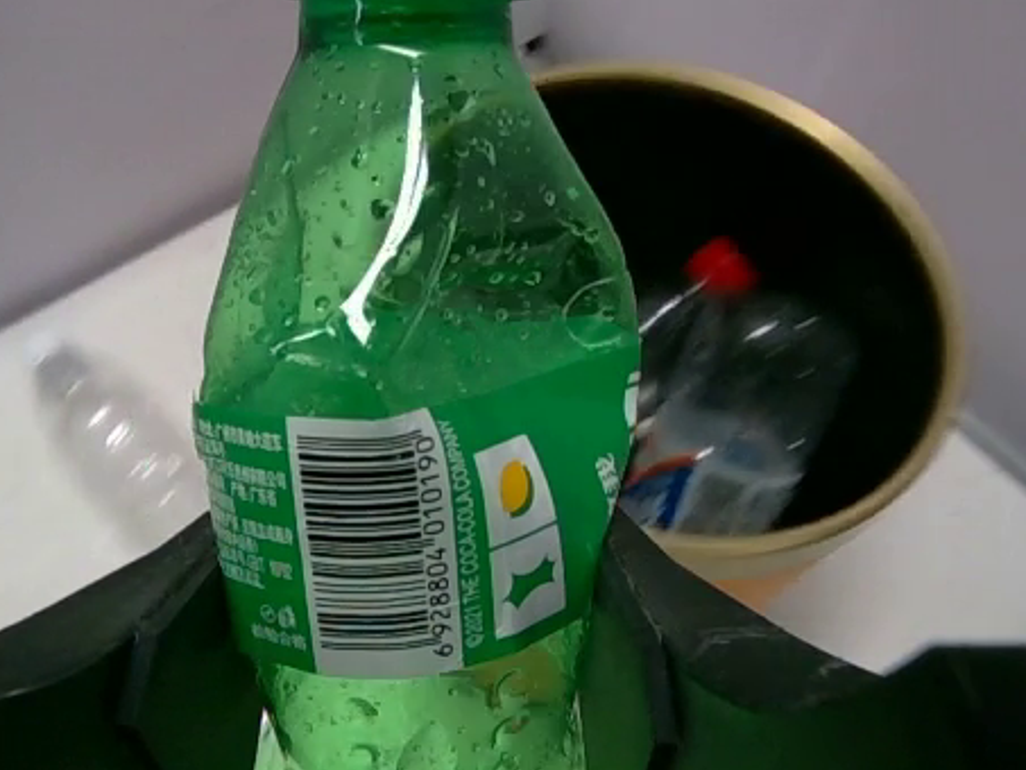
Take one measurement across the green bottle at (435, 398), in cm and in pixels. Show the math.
Real span ≈ 5.2 cm
Endpoints: (198, 398), (633, 398)
Span in pixels = 633 − 198 = 435 px
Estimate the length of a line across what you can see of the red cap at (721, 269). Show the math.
Real span ≈ 3.1 cm
Endpoints: (700, 248), (743, 291)
Span in pixels = √((743 − 700)² + (291 − 248)²) = 61 px
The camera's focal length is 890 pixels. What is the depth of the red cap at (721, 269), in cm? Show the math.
Depth = focal length × real span ÷ span in pixels = 890 × 3.1 ÷ 61 = 45.2 cm
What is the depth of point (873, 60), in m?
0.578
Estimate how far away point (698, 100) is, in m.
0.394
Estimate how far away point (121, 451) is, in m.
0.561
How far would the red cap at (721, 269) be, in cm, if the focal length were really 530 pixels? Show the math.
Depth = focal length × real span ÷ span in pixels = 530 × 3.1 ÷ 61 = 26.9 cm
